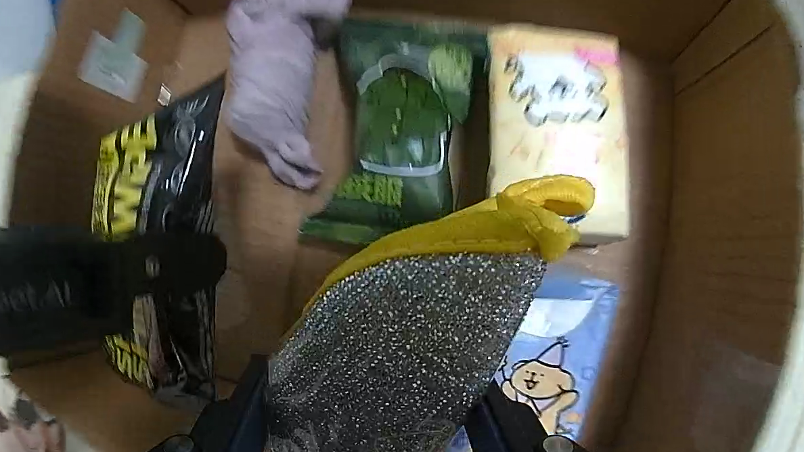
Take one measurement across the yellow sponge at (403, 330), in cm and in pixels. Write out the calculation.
Physical span ≈ 4.6 cm
Edge pixels: (325, 280), (488, 385)
Span in pixels = sqrt((488 - 325)^2 + (385 - 280)^2) = 194 px
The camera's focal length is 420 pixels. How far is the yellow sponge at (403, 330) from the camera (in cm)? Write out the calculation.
Distance = focal length * physical span / span in pixels = 420 * 4.6 / 194 = 10.0 cm
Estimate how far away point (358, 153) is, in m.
0.175
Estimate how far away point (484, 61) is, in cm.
17.4
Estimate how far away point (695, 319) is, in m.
0.143
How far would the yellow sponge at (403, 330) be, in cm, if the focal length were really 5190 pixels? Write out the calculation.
Distance = focal length * physical span / span in pixels = 5190 * 4.6 / 194 = 123.1 cm
